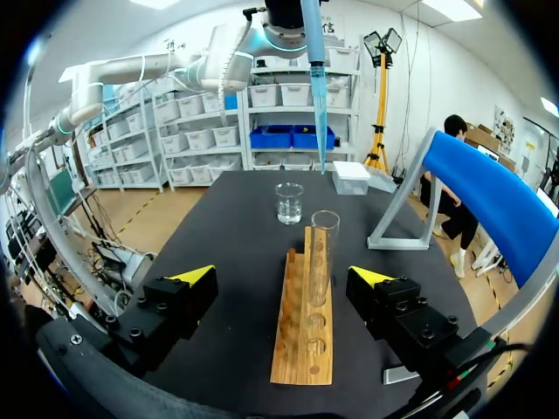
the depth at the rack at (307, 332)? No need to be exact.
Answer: 16 centimetres.
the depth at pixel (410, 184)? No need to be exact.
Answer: 27 centimetres.
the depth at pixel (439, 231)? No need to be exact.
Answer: 133 centimetres.
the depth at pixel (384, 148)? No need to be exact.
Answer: 216 centimetres.
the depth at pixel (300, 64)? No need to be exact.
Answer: 140 centimetres.
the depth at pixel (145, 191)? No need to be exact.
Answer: 232 centimetres.
